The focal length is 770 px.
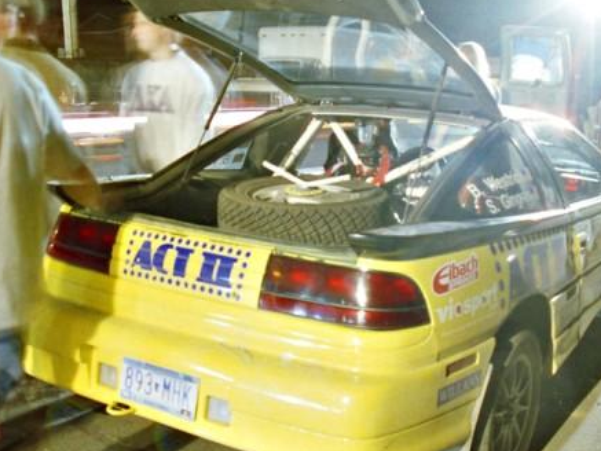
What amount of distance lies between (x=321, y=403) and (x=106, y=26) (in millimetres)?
42713

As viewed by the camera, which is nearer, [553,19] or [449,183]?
[449,183]

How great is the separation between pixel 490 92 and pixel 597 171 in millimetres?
1621

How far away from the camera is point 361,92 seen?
4222 millimetres

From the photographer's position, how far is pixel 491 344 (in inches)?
113

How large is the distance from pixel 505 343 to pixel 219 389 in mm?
1143

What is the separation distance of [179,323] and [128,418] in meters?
1.13

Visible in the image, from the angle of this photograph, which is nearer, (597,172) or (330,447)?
(330,447)

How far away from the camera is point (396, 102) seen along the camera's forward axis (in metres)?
4.15

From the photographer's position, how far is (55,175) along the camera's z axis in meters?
2.79

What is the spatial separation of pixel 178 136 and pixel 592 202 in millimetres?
2576

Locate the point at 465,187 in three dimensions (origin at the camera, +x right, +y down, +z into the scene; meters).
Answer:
(0.74, -0.17, 3.39)

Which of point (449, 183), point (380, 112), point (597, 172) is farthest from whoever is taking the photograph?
point (597, 172)

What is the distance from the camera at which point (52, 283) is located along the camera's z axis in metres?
3.28

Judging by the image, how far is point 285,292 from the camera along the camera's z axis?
8.68 feet

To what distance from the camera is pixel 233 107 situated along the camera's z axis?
18.5 meters

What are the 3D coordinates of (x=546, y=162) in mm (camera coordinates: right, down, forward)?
(1244, -316, 3752)

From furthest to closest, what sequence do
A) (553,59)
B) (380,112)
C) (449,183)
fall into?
1. (553,59)
2. (380,112)
3. (449,183)

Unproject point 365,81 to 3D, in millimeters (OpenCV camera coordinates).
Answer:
(359, -793, 4198)

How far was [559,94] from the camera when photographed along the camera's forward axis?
502 inches

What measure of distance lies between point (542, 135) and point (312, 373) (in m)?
2.45

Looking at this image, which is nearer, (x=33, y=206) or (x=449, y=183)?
(x=33, y=206)

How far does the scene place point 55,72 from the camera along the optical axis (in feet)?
20.5
